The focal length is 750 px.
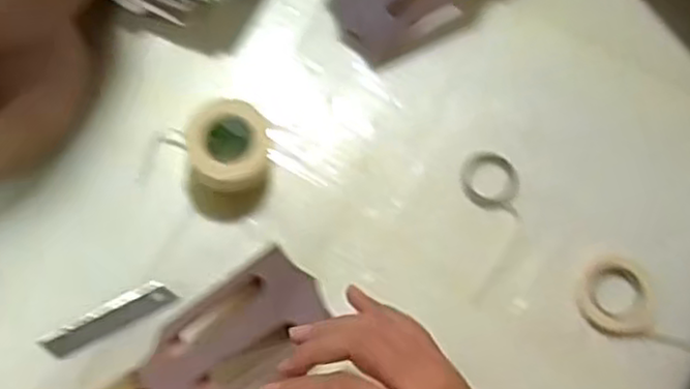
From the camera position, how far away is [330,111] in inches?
20.84

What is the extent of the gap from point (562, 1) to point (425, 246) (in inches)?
8.17

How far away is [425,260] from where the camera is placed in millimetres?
503

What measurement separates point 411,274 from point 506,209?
0.08 m

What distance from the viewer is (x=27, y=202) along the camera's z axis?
48.7 centimetres

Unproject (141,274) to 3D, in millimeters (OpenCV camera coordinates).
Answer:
(-136, 54, 490)

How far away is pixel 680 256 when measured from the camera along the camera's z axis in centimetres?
51.8

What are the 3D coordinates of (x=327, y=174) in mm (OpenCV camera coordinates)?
(-13, -14, 512)

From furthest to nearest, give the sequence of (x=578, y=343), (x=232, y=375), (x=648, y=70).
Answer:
(x=648, y=70), (x=578, y=343), (x=232, y=375)

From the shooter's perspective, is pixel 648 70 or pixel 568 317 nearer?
pixel 568 317

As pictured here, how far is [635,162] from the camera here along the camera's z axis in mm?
537

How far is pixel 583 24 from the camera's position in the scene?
0.56 metres

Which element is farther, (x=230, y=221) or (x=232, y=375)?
(x=230, y=221)

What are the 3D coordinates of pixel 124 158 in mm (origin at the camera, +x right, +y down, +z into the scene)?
(-153, -25, 504)

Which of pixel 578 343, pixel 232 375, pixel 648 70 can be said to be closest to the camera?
pixel 232 375

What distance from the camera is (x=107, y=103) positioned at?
51.2 cm

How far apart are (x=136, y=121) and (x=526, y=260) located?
27.9cm

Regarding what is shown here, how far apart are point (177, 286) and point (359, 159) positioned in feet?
0.49

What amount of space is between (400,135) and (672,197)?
0.19 meters

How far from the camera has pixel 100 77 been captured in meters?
0.52

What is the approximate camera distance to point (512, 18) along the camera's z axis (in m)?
0.55

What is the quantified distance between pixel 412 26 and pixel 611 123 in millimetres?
154

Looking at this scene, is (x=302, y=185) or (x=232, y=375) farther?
(x=302, y=185)
